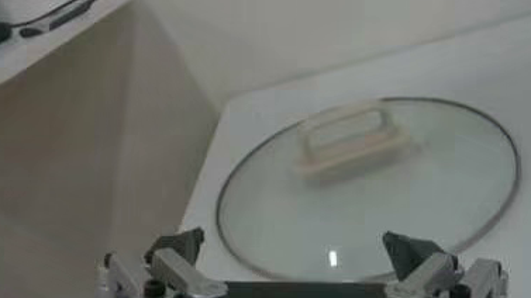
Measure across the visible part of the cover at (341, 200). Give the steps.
True size ≈ 27.5 cm
Edges: (225, 248), (506, 132)
Apparent size = √((506 − 225)² + (248 − 132)²) = 304 px
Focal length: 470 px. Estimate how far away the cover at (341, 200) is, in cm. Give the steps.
Distance from the camera = focal length × true size ÷ apparent size = 470 × 27.5 ÷ 304 = 42.5 cm
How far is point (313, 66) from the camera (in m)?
0.705
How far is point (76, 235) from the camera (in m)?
0.891
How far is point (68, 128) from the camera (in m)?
0.782
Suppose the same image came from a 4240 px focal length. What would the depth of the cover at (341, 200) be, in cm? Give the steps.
Distance from the camera = focal length × true size ÷ apparent size = 4240 × 27.5 ÷ 304 = 383.6 cm
